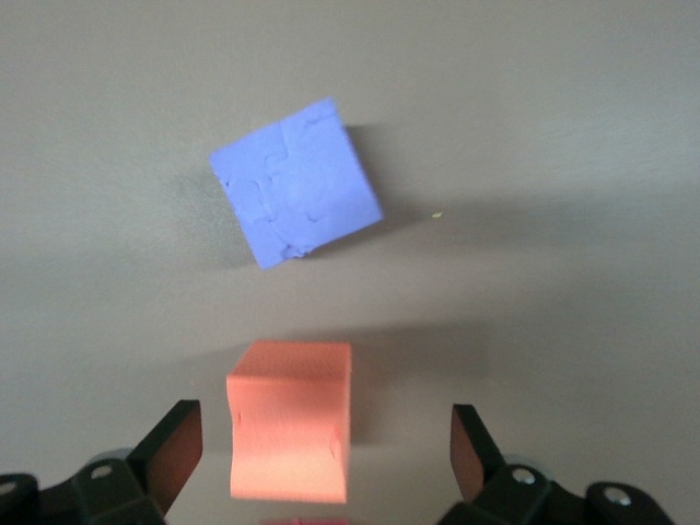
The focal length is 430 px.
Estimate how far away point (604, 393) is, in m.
0.262
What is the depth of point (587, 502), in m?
0.097
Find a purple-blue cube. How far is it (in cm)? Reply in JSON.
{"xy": [296, 184], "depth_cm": 18.9}
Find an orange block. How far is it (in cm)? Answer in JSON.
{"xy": [290, 427], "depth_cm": 19.8}
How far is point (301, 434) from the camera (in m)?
0.198
